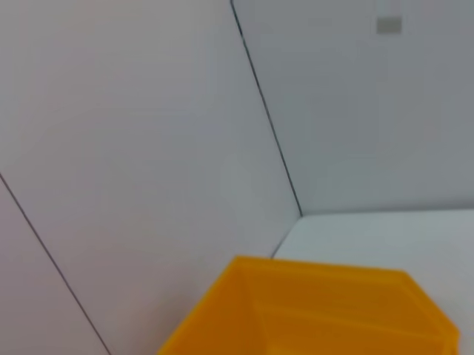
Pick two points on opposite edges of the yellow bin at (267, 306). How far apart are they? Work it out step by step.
Physical span ≈ 21.5 cm
Opposite edges: (196, 306), (436, 306)
Span in the image = 436 − 196 = 240 px
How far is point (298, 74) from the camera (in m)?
0.640
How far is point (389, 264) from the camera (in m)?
0.575
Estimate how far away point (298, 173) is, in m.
0.725
